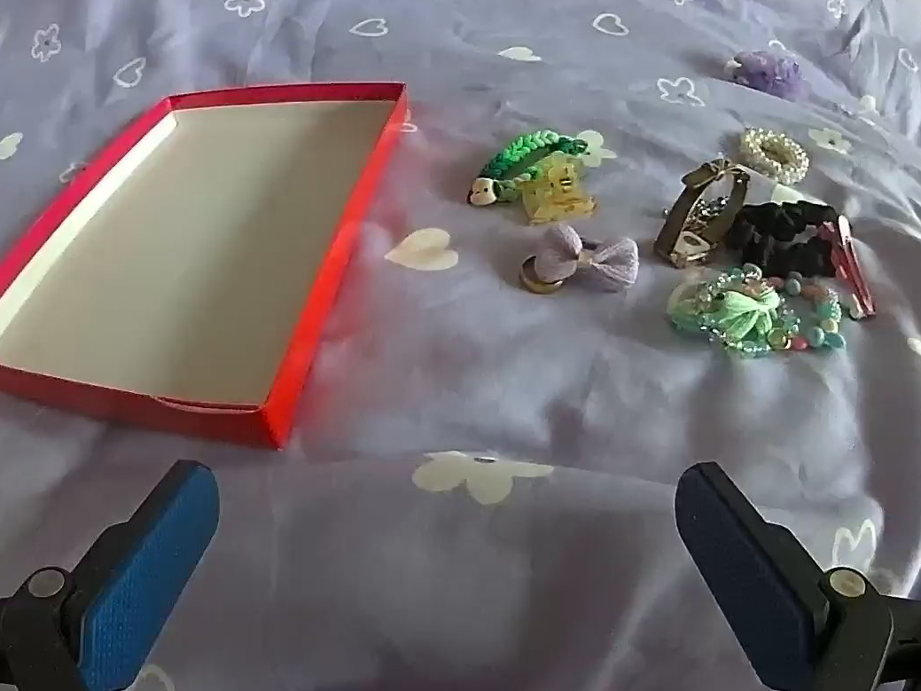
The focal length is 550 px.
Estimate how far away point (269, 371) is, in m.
0.23
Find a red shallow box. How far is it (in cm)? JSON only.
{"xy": [169, 293], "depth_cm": 26.5}
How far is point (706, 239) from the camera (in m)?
0.28
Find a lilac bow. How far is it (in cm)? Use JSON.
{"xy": [612, 265], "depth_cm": 24.9}
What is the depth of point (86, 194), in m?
0.32
